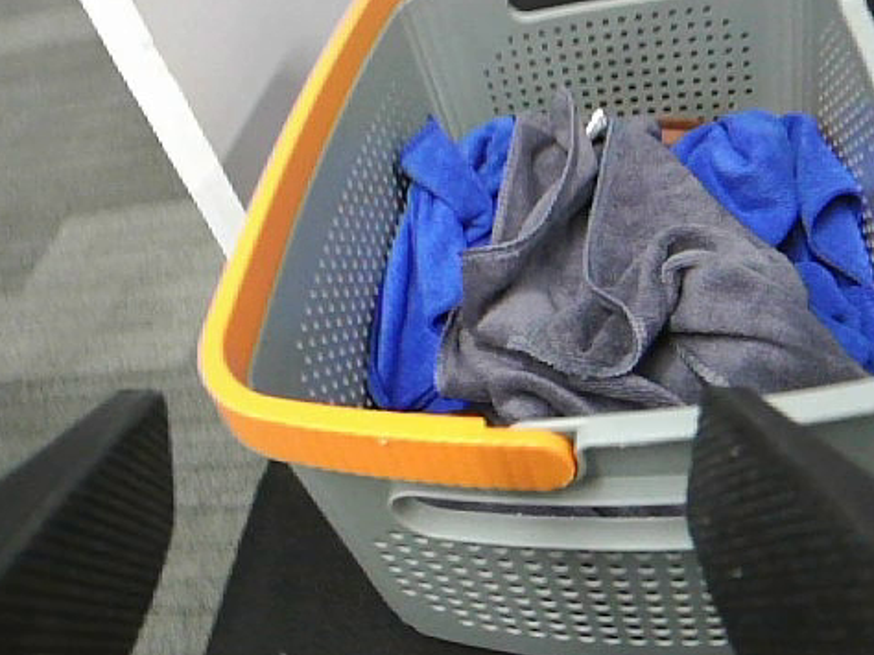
The horizontal offset in the image from the tool tip to the towel at (627, 285) is 9.1 cm to the right.
Laterally, the grey perforated basket at (618, 585) lies away from the gripper tips by 7.1 cm to the right.
Seen from the wrist camera, the orange handle at (305, 165) is offset from the fingertips by 5.5 cm to the left.
Right now, the bright blue cloth at (425, 246) is 38.1 cm from the gripper tips.
